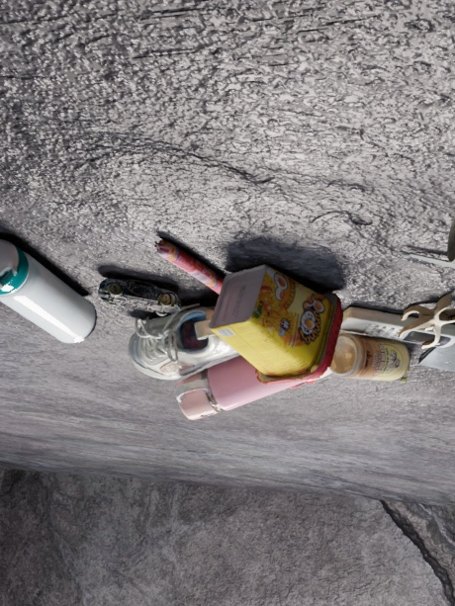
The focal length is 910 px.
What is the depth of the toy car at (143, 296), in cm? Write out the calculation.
Edges: (97, 288), (180, 303)
True span across the view ~ 10.6 cm
Span in pixels = sqrt((180 - 97)**2 + (303 - 288)**2) = 84 px
Depth = focal length * true span / span in pixels = 910 * 10.6 / 84 = 114.8 cm
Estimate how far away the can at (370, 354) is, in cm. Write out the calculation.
Edges: (334, 352), (410, 364)
True span across the view ~ 10.2 cm
Span in pixels = sqrt((410 - 334)**2 + (364 - 352)**2) = 77 px
Depth = focal length * true span / span in pixels = 910 * 10.2 / 77 = 120.5 cm
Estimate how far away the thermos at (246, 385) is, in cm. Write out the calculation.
Edges: (191, 420), (303, 380)
True span across the view ~ 15.9 cm
Span in pixels = sqrt((303 - 191)**2 + (420 - 380)**2) = 119 px
Depth = focal length * true span / span in pixels = 910 * 15.9 / 119 = 121.6 cm
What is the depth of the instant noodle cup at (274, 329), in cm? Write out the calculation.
Edges: (217, 298), (332, 352)
True span across the view ~ 14.7 cm
Span in pixels = sqrt((332 - 217)**2 + (352 - 298)**2) = 127 px
Depth = focal length * true span / span in pixels = 910 * 14.7 / 127 = 105.3 cm
